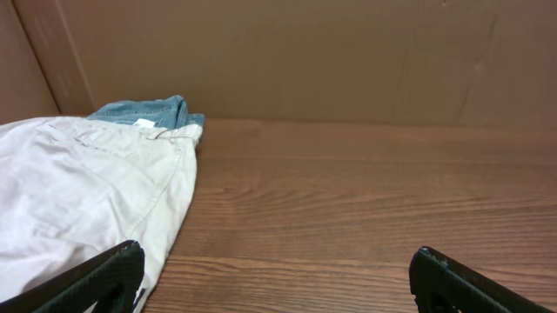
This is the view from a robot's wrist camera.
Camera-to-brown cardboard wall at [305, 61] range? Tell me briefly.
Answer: About 556 millimeters from the camera.
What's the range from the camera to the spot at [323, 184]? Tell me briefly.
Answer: 416 millimeters, roughly.
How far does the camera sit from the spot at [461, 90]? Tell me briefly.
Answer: The depth is 571 millimeters.
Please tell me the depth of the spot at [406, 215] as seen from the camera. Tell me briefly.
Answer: I'd estimate 363 millimeters.
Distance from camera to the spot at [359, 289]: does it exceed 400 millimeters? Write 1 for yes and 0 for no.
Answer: 0
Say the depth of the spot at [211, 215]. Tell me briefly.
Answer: 356 millimeters from the camera.
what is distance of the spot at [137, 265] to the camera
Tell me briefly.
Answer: Close to 92 millimeters.
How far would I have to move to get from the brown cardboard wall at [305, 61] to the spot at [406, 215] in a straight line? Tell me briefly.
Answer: My estimate is 345 millimeters.
